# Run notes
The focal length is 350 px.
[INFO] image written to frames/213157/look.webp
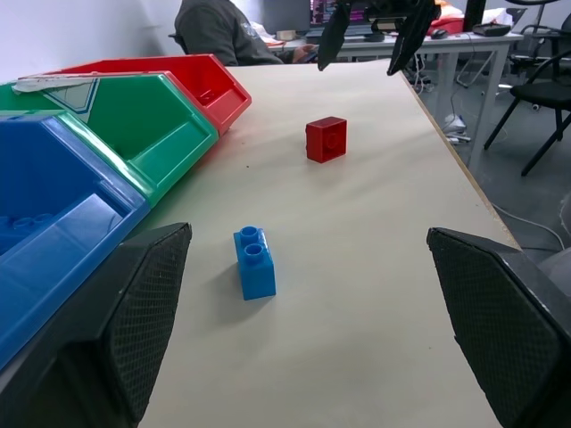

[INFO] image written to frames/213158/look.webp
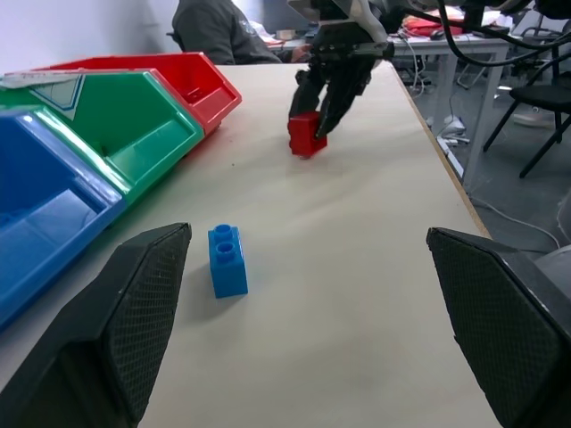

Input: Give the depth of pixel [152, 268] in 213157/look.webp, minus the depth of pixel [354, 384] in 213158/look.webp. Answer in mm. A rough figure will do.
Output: -60
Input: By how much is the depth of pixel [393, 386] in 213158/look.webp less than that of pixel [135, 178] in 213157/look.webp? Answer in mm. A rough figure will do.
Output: 71
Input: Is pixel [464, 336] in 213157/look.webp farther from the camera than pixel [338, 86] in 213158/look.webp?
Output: nope
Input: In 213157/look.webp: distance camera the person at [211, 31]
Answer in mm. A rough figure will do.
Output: 1035
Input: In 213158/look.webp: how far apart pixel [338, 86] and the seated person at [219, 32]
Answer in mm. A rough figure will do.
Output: 903
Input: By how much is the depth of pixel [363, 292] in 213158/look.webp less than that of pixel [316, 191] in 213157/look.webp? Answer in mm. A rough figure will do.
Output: 94
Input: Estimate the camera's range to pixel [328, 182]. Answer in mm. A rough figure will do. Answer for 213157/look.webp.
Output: 279
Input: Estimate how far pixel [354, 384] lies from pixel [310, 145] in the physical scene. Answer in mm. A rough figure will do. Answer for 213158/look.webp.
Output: 213
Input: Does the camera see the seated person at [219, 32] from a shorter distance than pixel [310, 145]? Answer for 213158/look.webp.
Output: nope
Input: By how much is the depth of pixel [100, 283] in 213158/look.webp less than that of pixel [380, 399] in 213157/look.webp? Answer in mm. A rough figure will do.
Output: 62
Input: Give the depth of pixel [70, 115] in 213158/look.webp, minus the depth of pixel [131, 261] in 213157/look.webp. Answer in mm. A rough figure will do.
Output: 217
